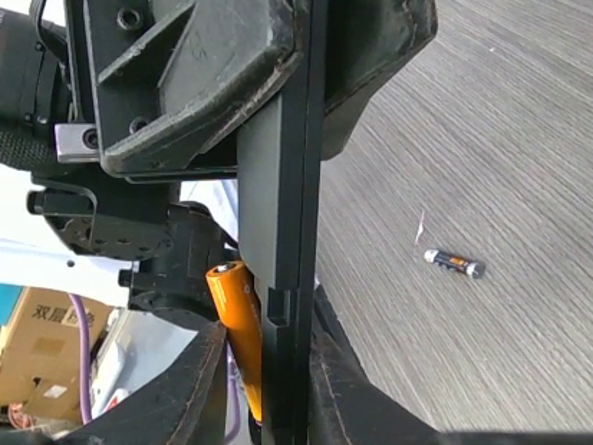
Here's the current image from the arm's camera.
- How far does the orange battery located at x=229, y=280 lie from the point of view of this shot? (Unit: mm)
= 129
